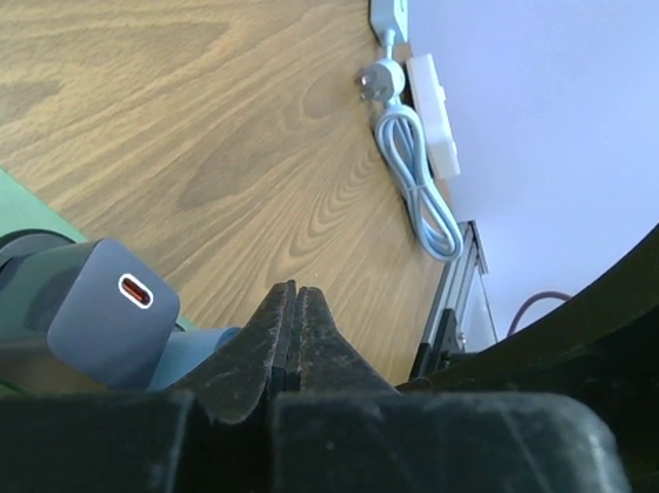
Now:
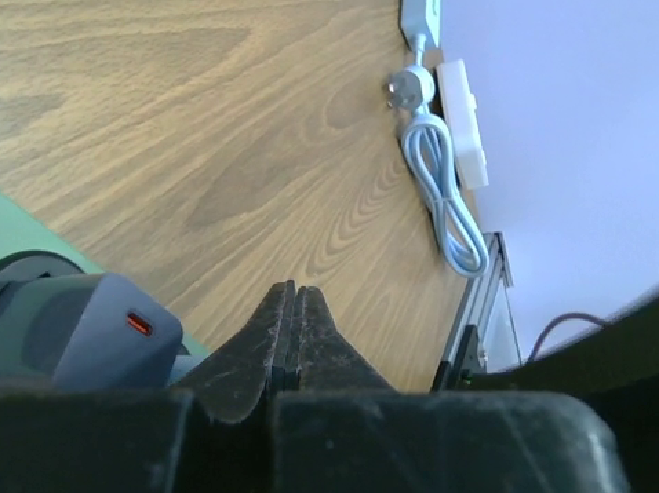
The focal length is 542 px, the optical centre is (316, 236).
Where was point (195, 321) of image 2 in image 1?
[188, 294]
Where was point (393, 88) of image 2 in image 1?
[365, 81]
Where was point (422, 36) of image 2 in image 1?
[391, 31]
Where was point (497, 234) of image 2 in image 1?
[470, 223]
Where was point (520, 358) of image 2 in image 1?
[497, 340]
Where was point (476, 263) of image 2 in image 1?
[451, 248]
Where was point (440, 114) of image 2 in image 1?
[411, 105]
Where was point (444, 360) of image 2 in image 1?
[424, 342]
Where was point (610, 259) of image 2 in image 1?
[578, 242]
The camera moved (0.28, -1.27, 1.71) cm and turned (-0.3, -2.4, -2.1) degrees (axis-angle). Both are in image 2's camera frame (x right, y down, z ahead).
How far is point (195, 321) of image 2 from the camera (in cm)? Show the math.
In image 1: (188, 294)
Lens distortion: small
Corrected for the turn = (188, 294) rotated by (0.3, 2.4, 2.1) degrees = (210, 286)
Shift in y = 286 − 321 = -35 px
Pixels from centre = 286 − 236 = 50 px
Depth = (focal length × move down − pixels from centre × move ahead) ÷ shift = (542 × (-1.27) − 50 × 1.71) ÷ (-35) = (-688.34 − 85.5) ÷ (-35) = -773.84 ÷ (-35) = 22.1 cm
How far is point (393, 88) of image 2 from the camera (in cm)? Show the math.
In image 1: (365, 81)
Lens distortion: small
Corrected for the turn = (365, 81) rotated by (0.3, 2.4, 2.1) degrees = (394, 79)
Shift in y = 79 − 88 = -9 px, too small to triangulate
Depth ≈ 46.9 cm
